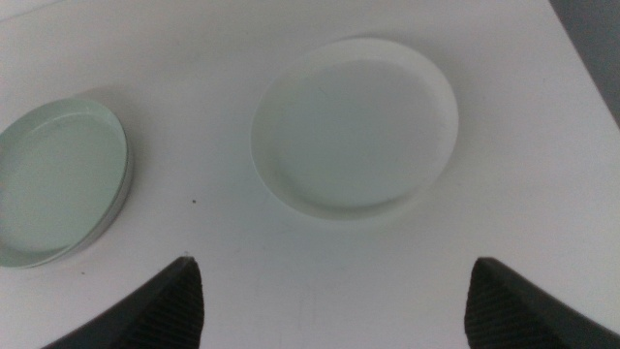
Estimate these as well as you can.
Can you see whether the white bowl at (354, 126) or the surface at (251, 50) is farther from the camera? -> The surface at (251, 50)
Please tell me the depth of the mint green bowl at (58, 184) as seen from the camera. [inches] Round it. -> About 18 in
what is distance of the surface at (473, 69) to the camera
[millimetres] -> About 402 mm
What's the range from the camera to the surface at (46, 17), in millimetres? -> About 582 mm
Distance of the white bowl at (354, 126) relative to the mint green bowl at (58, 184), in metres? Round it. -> About 0.31 m
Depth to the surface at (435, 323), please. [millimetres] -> About 338 mm
